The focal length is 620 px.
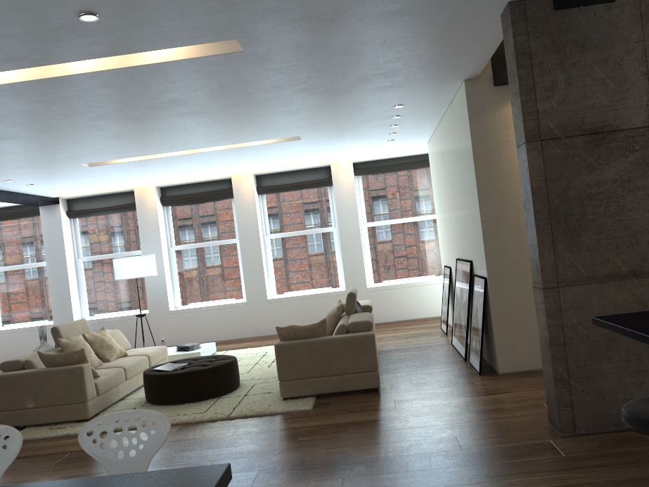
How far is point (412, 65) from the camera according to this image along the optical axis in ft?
18.1

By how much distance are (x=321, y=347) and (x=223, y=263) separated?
6.05 metres

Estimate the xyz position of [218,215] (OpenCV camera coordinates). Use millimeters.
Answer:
(-2020, -535, 11920)

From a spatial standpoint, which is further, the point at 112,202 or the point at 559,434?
the point at 112,202

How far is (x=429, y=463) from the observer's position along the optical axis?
4.04 metres

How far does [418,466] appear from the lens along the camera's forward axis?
13.2 ft

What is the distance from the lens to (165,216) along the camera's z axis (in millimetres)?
11948

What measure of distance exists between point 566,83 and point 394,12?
1.26 m

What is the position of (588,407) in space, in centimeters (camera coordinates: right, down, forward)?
(180, 112, 420)

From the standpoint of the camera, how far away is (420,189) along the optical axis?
11638 mm

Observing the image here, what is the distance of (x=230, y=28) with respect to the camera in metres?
4.16

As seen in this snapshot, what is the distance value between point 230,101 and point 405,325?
589 cm

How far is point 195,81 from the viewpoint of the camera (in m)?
5.28

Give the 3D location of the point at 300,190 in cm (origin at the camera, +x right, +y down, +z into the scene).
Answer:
(-45, -100, 1173)

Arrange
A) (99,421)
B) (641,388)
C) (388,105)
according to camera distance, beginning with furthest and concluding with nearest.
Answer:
(388,105) → (641,388) → (99,421)

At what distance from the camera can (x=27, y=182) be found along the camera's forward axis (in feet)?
31.1

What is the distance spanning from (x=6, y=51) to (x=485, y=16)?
3.27 m

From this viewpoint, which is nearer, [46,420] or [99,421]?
[99,421]

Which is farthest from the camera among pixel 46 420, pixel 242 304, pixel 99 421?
pixel 242 304

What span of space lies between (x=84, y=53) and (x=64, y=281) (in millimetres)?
8355

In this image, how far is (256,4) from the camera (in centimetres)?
381

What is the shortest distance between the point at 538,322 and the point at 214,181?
27.6 ft

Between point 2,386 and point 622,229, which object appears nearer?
point 622,229
